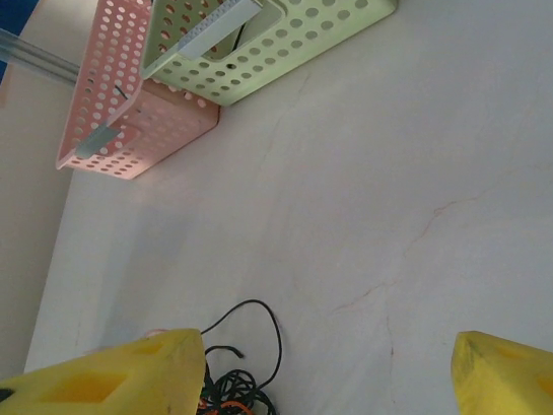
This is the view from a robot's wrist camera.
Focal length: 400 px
Relative to the pink basket @ (129, 122), is steering to the left a move toward or away from it?
A: away from
B: toward
-> B
With columns numbered from the right edge, is the column shift that would bring the pink basket @ (129, 122) to the centre positive or negative?
A: positive
B: negative
-> B
